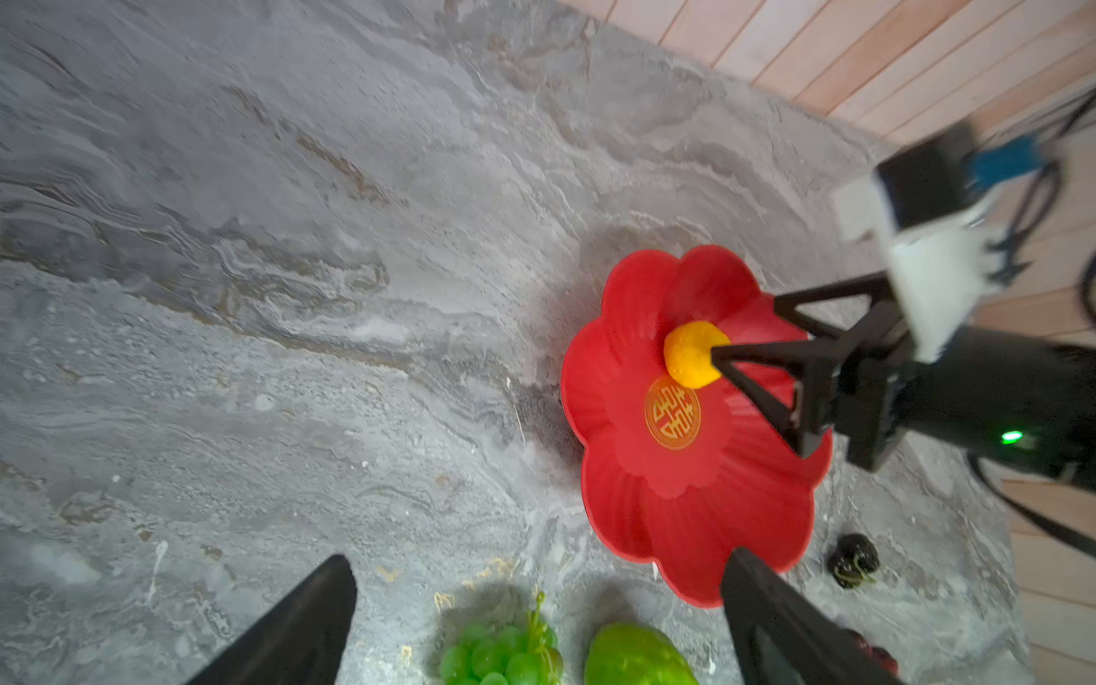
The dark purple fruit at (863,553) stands 0.9 inches high.
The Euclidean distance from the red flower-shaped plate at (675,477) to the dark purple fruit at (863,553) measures 8.4 inches.
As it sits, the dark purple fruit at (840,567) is 0.9 inches tall.
